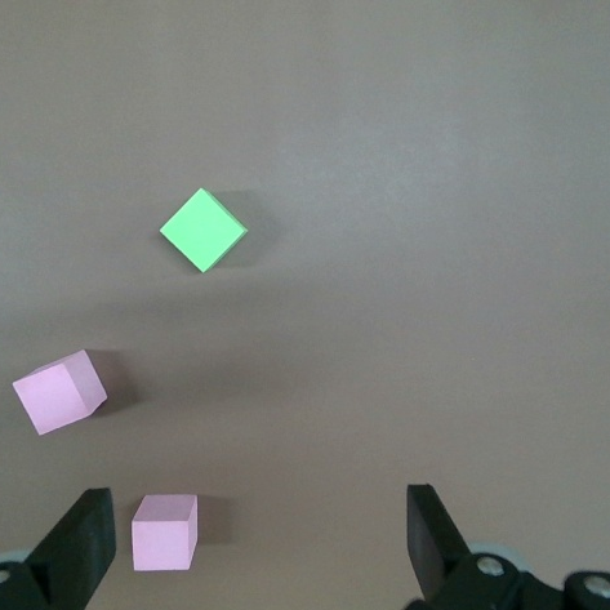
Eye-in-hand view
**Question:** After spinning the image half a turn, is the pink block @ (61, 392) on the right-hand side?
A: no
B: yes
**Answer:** B

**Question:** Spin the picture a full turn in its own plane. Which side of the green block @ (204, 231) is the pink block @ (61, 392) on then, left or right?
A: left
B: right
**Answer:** A

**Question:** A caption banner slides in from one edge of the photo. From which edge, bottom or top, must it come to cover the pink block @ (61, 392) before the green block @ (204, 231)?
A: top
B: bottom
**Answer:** B

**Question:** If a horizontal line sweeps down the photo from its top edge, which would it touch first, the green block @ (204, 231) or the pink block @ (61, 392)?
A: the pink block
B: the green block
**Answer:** B

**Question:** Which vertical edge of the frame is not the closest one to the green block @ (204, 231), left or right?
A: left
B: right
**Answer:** B

